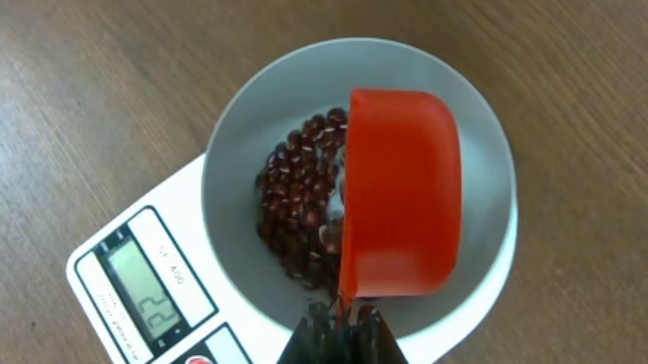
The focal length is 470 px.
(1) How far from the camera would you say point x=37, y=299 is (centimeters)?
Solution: About 28 cm.
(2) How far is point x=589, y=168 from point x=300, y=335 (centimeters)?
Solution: About 23 cm.
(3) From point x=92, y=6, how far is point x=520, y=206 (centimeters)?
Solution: About 29 cm.
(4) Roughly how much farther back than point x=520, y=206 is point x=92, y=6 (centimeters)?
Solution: About 5 cm.
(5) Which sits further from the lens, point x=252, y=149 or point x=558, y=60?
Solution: Point x=558, y=60.
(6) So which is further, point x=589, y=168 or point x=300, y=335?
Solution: Point x=589, y=168.
